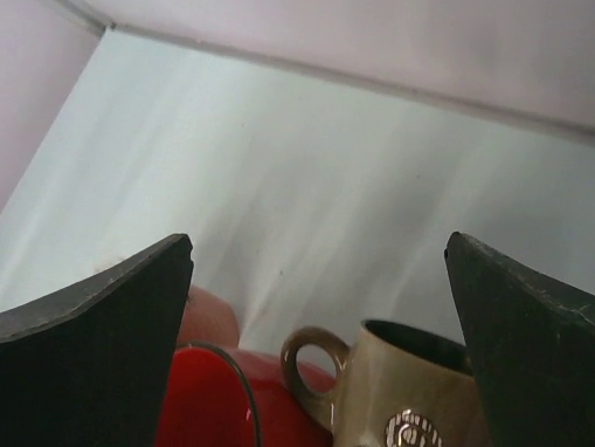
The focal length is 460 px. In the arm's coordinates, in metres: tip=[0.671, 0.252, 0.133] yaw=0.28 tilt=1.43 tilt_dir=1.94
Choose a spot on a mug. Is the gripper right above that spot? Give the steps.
Mug: at (401, 410)
Spot straight below the gripper: (439, 313)
Offset right in the image ≈ 0.004 m
Offset up in the image ≈ -0.047 m
Image right, in the arm's axes = (cos(yaw), sin(yaw)) = (cos(0.28), sin(0.28)) = (0.961, 0.276)
Image up, in the arm's axes = (-sin(yaw), cos(yaw)) = (-0.276, 0.961)
Move = offset right · image right + offset up · image up = 0.004 · (0.961, 0.276) + (-0.047) · (-0.276, 0.961) = (0.017, -0.044) m
Target = tip + move = (0.671, 0.252) + (0.017, -0.044) = (0.688, 0.208) m
Distance to move = √(0.017² + (-0.044)²) = 0.047 m
Lined up (within 0.02 m)? 0.047 ≥ 0.02, so no
